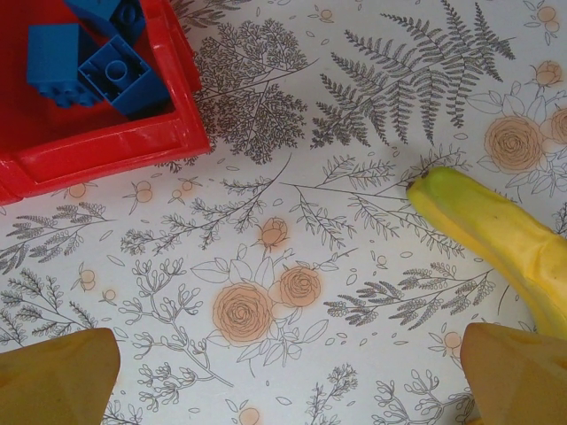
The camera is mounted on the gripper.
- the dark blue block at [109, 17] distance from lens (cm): 21.5
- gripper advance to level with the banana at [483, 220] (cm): 8.6
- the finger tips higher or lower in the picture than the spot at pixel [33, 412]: higher
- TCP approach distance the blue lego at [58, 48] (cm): 16.7
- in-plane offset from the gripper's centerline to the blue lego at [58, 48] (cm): left by 14.2 / up by 7.4
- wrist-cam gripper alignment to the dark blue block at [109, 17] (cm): left by 11.1 / up by 9.2
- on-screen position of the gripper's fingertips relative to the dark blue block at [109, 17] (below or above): below
